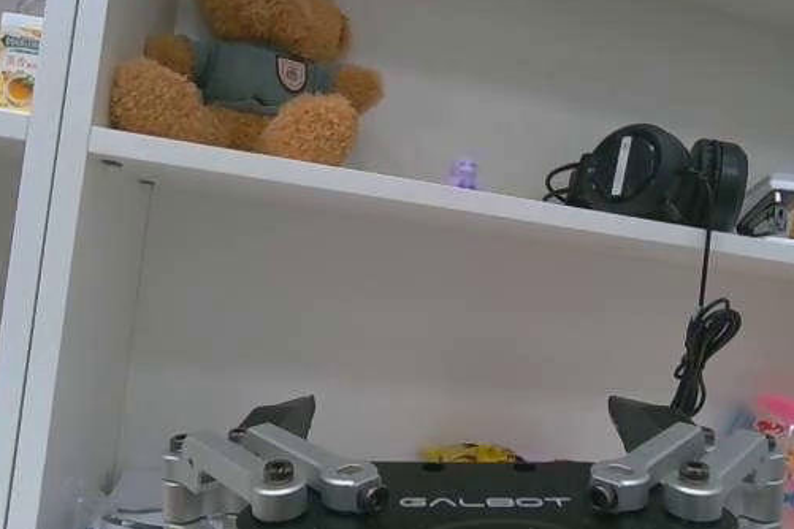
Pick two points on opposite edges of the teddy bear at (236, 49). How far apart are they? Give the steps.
Real size ≈ 20.5 cm
Edges: (157, 36), (376, 72)
Size in pixels = √((376 - 157)² + (72 - 36)²) = 222 px
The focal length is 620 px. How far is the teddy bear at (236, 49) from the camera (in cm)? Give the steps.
Distance from the camera = focal length × real size / size in pixels = 620 × 20.5 / 222 = 57.3 cm
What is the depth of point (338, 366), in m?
0.71
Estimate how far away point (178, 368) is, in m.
0.67
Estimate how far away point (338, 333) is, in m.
0.71
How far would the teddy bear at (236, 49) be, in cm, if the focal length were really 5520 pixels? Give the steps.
Distance from the camera = focal length × real size / size in pixels = 5520 × 20.5 / 222 = 509.7 cm
